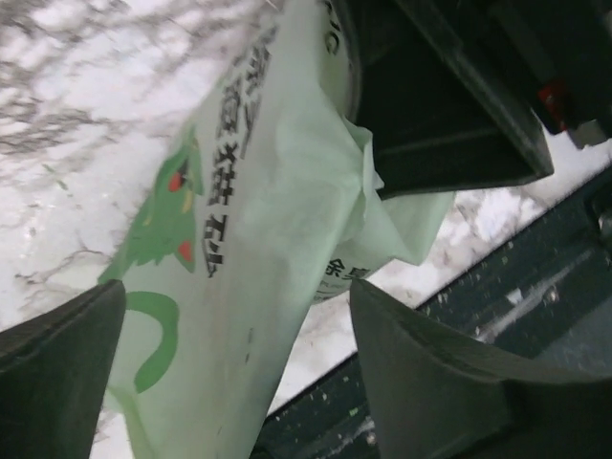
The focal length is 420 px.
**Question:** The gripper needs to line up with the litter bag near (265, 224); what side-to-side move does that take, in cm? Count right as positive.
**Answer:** 1.0

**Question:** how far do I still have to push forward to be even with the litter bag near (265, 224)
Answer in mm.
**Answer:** 10

